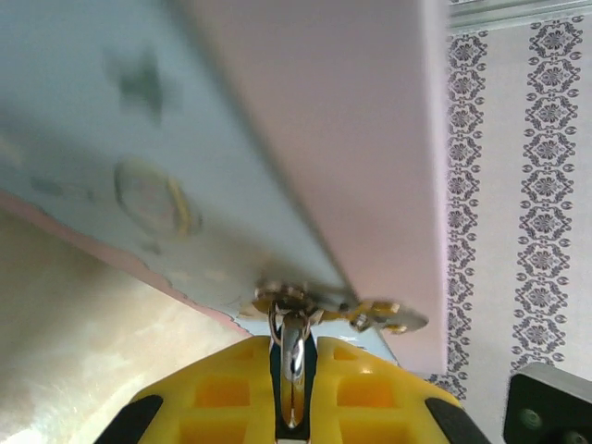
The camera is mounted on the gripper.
1. Is the surface at (172, 404) in excess of 7.9 centimetres from the lens? (yes/no)
No
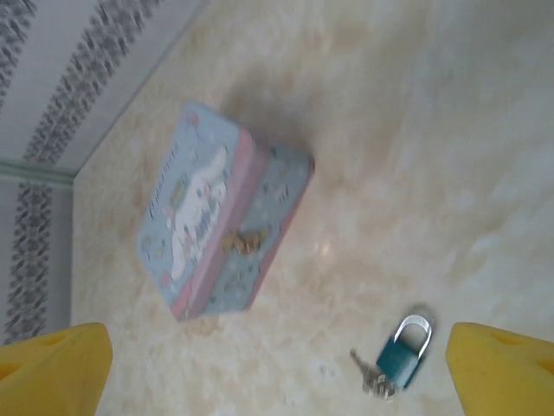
2. Is the surface at (68, 319) in excess of 110 centimetres from the lens? (yes/no)
No
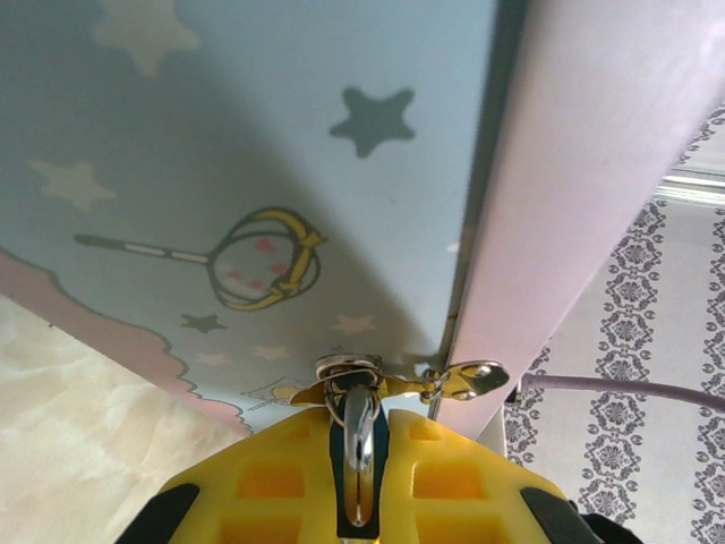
3. Is the surface at (66, 393) in excess of 30 centimetres from the lens? (yes/no)
No
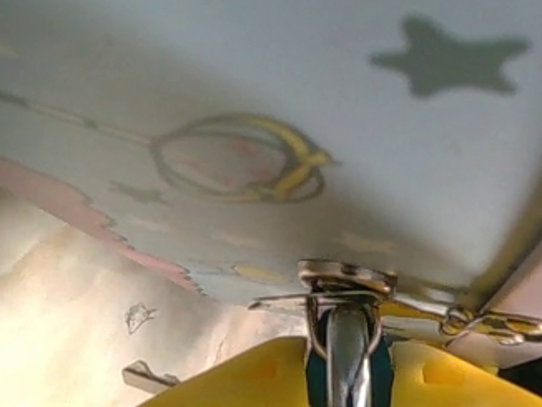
4. Is the surface at (68, 264) in excess of 7 centimetres from the lens? (yes/no)
Yes
